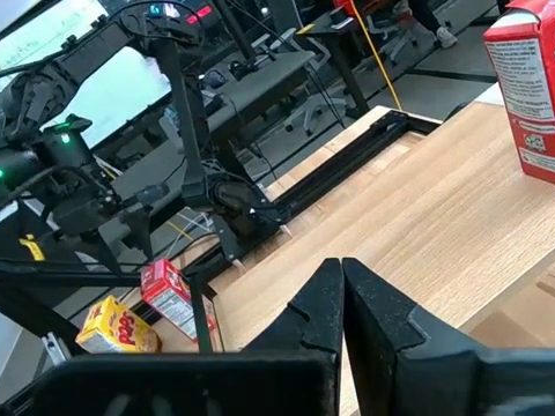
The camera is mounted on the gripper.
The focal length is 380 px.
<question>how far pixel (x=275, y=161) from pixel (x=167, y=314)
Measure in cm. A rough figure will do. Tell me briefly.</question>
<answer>The straight-line distance between pixel (x=275, y=161) and pixel (x=167, y=314) is 267 centimetres.</answer>
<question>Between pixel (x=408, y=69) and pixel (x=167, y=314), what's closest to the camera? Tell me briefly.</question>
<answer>Comparing pixel (x=408, y=69) and pixel (x=167, y=314), the smaller distance from the camera belongs to pixel (x=167, y=314).</answer>
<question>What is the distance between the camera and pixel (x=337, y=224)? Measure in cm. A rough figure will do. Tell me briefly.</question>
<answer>The distance from the camera to pixel (x=337, y=224) is 37 centimetres.</answer>
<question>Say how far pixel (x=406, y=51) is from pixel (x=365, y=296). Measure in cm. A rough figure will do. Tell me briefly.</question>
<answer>Taking depth into account, pixel (x=406, y=51) and pixel (x=365, y=296) are 376 centimetres apart.</answer>
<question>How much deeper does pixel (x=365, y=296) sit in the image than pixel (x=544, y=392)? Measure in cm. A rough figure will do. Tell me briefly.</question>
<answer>Pixel (x=365, y=296) is farther from the camera than pixel (x=544, y=392) by 4 centimetres.</answer>
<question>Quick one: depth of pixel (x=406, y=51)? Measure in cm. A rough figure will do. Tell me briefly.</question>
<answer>Pixel (x=406, y=51) is at a depth of 334 centimetres.</answer>
